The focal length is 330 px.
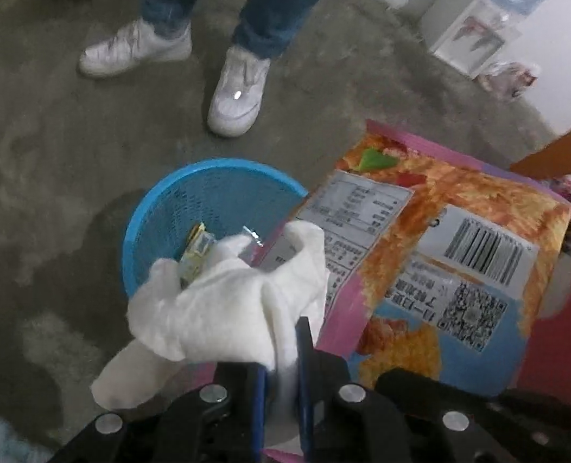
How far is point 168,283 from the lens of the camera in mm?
110

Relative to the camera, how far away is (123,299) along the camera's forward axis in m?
0.487

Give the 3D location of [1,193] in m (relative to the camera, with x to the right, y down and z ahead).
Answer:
(-0.530, -0.082, 0.456)

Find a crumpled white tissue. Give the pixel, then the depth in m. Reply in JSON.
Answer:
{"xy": [232, 308], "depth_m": 0.099}

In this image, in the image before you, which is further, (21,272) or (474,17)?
(474,17)

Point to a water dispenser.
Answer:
(493, 10)

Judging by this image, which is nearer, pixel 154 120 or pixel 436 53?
pixel 154 120

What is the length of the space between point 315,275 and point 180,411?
6.8 centimetres

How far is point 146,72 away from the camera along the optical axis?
645 mm

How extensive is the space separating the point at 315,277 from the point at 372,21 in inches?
49.94

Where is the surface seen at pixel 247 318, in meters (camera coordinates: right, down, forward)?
(-0.011, 0.026, 0.098)

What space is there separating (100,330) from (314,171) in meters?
0.514

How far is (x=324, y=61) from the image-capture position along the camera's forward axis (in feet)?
2.777

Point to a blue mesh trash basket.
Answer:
[167, 216]

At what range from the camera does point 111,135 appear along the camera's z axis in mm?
570

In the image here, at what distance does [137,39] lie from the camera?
1.873ft

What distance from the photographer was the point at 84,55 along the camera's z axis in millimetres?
557

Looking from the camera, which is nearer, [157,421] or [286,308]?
[157,421]

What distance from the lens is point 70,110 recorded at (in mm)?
556

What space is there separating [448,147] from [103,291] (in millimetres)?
973
